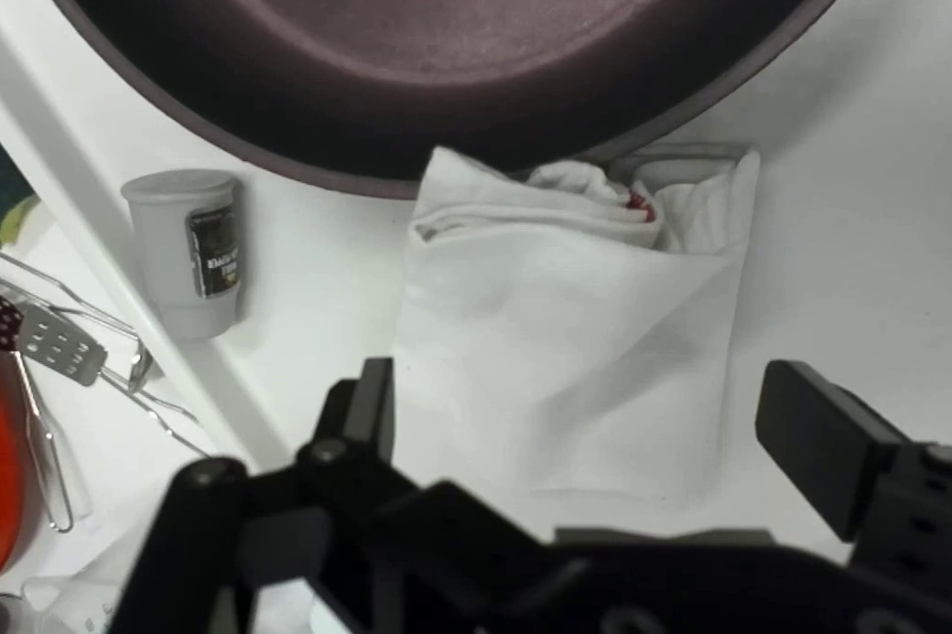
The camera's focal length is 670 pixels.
- Not the length, the width: how wide is the cloth at pixel column 566, row 359? Use mm.
= 127
- How much jaw opening does the grey shaker at pixel column 177, row 250 require? Use mm.
= 44
- Check the length of the grey shaker at pixel column 177, row 250. Use mm.
= 76
- Estimate, in the real 3D scene, the distance from the white tray at pixel column 887, row 277 to the grey shaker at pixel column 177, row 250. Use mm.
= 283
- How far apart are the frying pan at pixel column 448, row 67 and the cloth at pixel column 566, row 359 in real space, point to point? Use mm.
= 128
